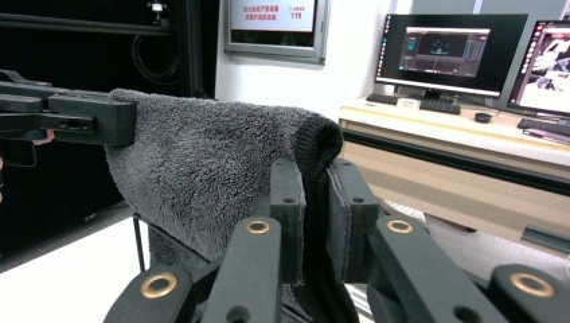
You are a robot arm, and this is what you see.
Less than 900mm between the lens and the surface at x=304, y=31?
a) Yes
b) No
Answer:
b) No
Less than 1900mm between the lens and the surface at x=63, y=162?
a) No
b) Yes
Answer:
b) Yes
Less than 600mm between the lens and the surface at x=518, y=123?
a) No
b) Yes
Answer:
a) No
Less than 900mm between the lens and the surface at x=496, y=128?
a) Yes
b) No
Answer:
b) No
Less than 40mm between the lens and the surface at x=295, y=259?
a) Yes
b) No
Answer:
b) No
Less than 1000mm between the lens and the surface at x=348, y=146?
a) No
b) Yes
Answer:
a) No
